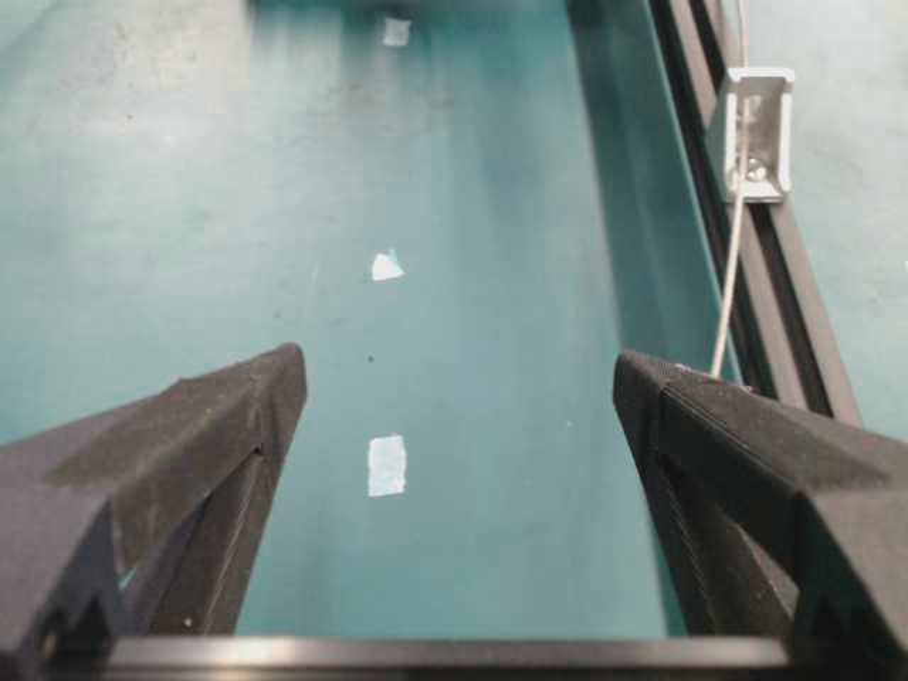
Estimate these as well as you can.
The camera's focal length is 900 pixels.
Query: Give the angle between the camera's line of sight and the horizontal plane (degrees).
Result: 54 degrees.
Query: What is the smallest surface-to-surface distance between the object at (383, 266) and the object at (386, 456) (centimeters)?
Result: 5.8 cm.
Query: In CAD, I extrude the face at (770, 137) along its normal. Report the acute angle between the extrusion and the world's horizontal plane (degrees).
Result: 10 degrees.
